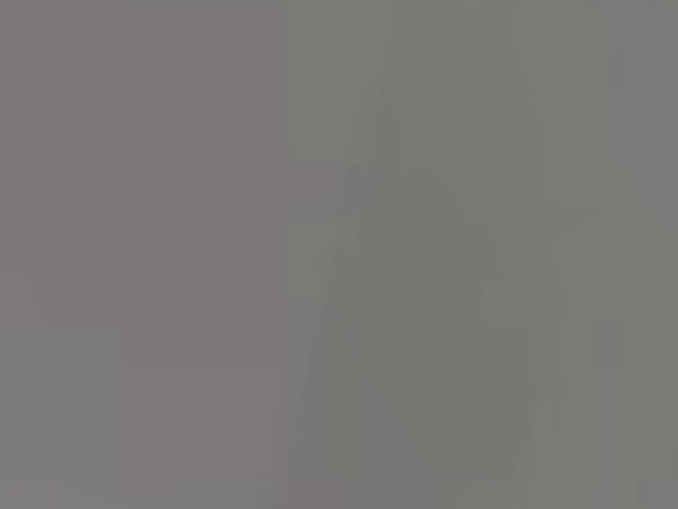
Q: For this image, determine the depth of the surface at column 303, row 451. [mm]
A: I'd say 440 millimetres.
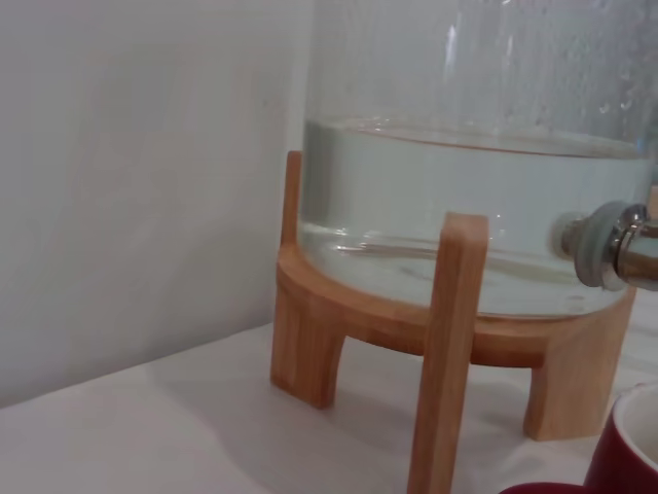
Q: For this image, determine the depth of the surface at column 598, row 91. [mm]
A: I'd say 218 millimetres.
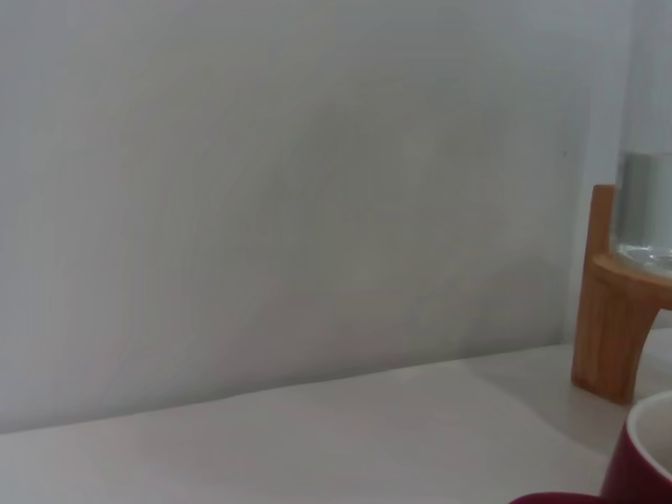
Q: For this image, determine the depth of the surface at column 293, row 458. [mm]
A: I'd say 345 millimetres.
